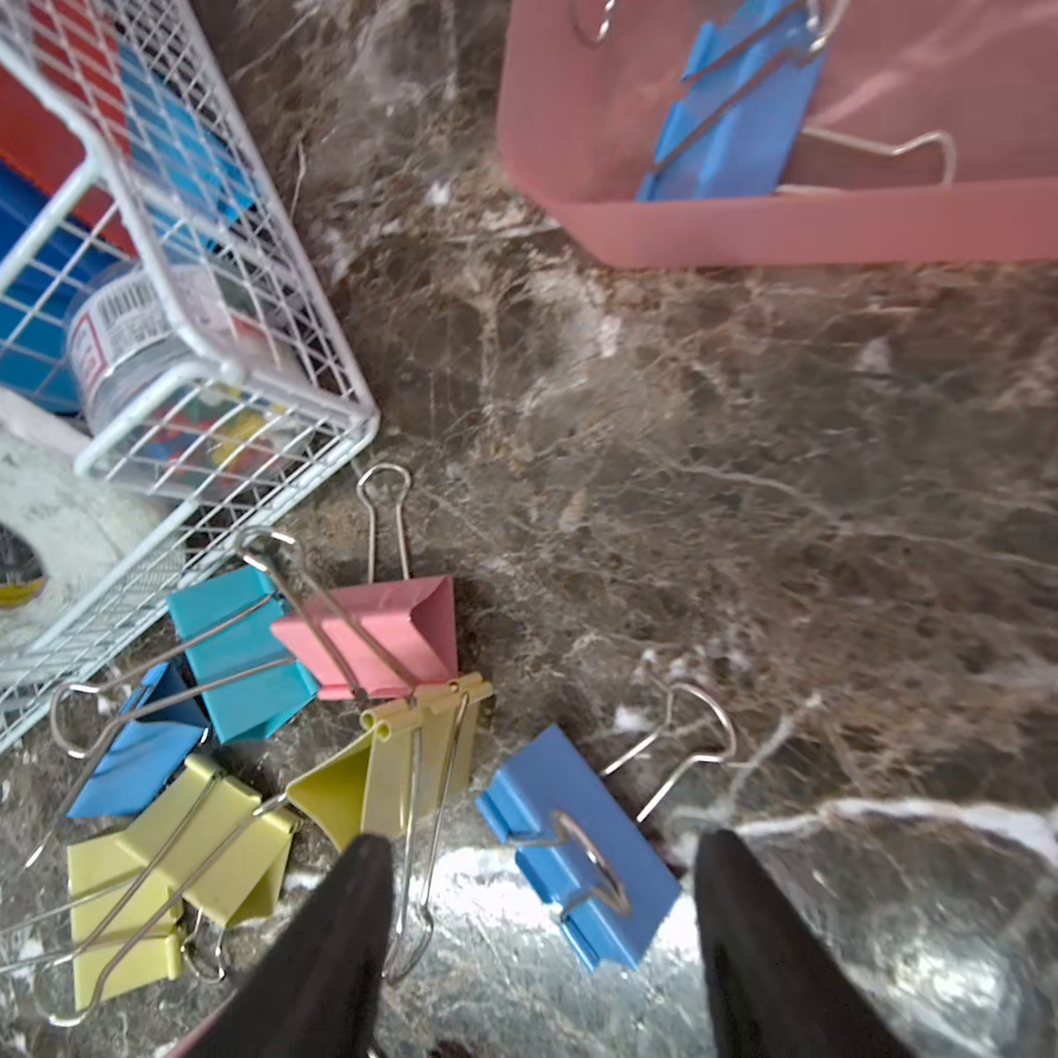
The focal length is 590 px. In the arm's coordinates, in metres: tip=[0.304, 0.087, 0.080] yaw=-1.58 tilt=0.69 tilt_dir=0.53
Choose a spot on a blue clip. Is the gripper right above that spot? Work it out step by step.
Blue clip: pixel (756, 60)
Where the gripper would land: (641, 763)
Gap right in the picture ≈ 0.035 m
Gap up in the picture ≈ 0.172 m
Picture right, in the arm's axes = (cos(yaw), sin(yaw)) = (cos(-1.58), sin(-1.58)) = (-0.009, -1.000)
Picture up, in the arm's axes = (-sin(yaw), cos(yaw)) = (1.000, -0.009)
Move = gap right × picture right + gap up × picture up = 0.035 × (-0.009, -1.000) + 0.172 × (1.000, -0.009) = (0.172, -0.037) m
New position = tip + move = (0.304, 0.087) + (0.172, -0.037) = (0.476, 0.050) m
Length of the move = √(0.172² + (-0.037)²) = 0.176 m
Lined up (within 0.02 m)? 0.176 ≥ 0.02, so no
